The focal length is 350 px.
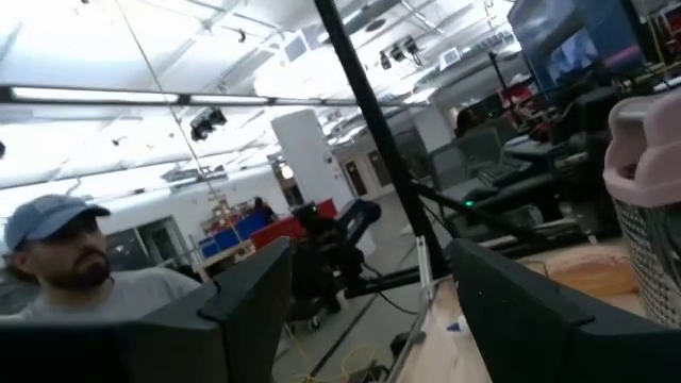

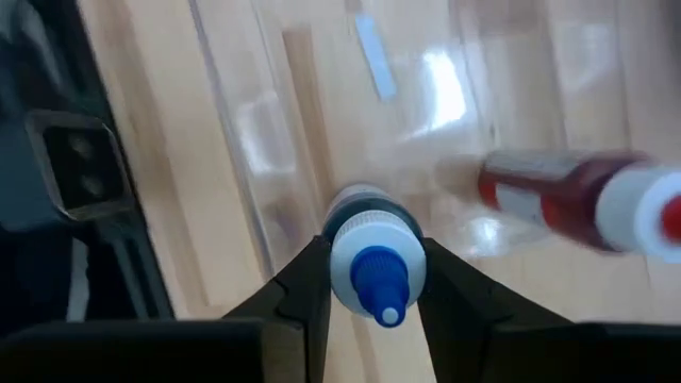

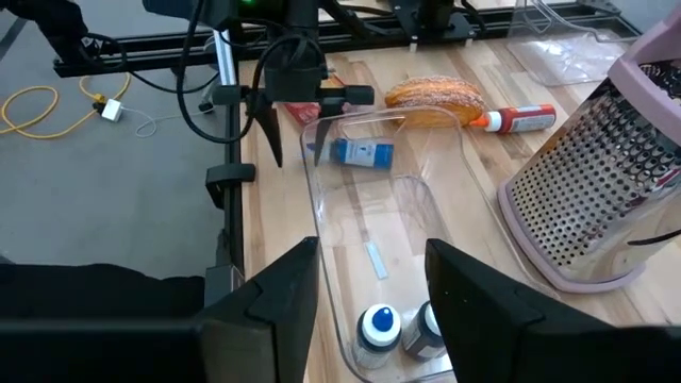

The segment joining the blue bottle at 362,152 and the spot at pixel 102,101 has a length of 1.89 m.
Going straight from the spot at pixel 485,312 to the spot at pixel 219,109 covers 1.93 m.
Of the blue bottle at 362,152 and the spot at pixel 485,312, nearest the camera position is the spot at pixel 485,312.
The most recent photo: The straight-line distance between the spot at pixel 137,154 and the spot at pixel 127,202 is 0.28 m.
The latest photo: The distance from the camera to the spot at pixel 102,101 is 1.77 m.
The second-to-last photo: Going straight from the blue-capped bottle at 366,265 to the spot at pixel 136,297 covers 0.17 m.
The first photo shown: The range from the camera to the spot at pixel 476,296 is 0.09 m.
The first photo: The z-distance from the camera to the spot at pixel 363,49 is 4.36 m.
